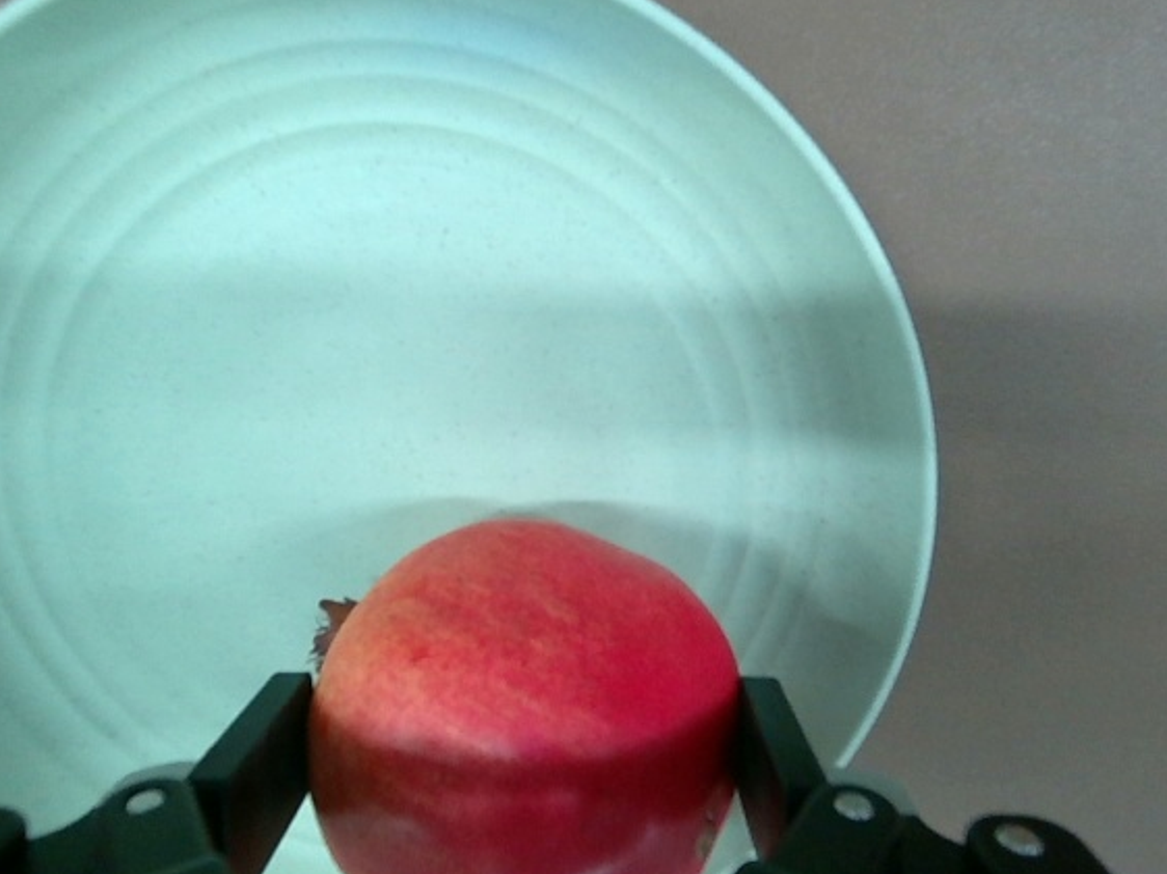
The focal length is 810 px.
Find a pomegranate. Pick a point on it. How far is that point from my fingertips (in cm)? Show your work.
Where the fingertips would meet: at (531, 702), depth ≈ 16.4 cm
Pomegranate: at (522, 727), depth ≈ 12.4 cm
Forward = object depth − fingertip depth = 12.4 − 16.4 = -4.0 cm
Right of the fingertips ≈ 0.1 cm
Down from the fingertips ≈ -1.0 cm
Straight-line distance = √(forward² + right² + down²) = √((-4.0)² + 0.1² + (-1.0)²) = 4.1 cm
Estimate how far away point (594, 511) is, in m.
0.183
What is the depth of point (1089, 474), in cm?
18.7
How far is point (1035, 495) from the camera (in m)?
0.188
